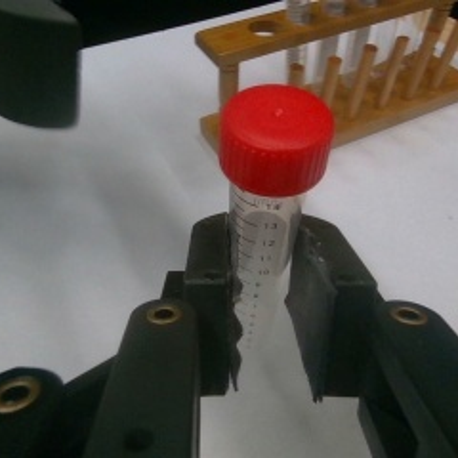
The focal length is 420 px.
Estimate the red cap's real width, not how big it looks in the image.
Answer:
16 mm
